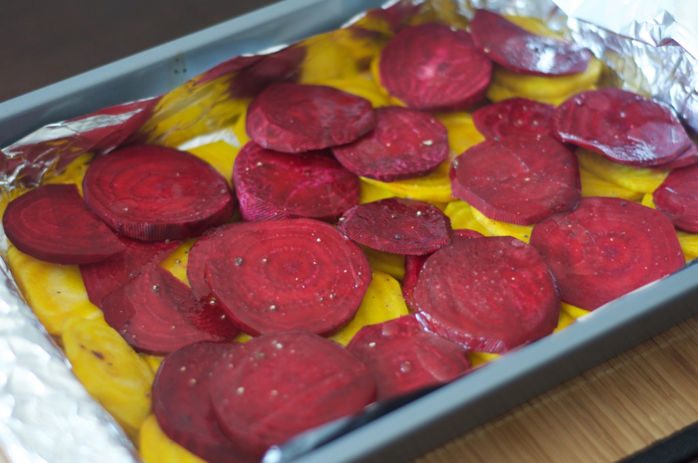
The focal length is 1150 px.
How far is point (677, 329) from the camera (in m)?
0.45
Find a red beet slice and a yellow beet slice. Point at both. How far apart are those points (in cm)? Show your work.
Red beet slice: at (287, 275), depth ≈ 44.6 cm
Yellow beet slice: at (109, 371), depth ≈ 41.1 cm
Gap in the image plane ≈ 7.0 cm
Depth gap = 44.6 - 41.1 = 3.5 cm
Straight-line distance = √(gap in the image plane² + depth gap²) = √(7.0² + 3.5²) = 7.8 cm
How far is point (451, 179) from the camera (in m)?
0.49
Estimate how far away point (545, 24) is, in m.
0.57
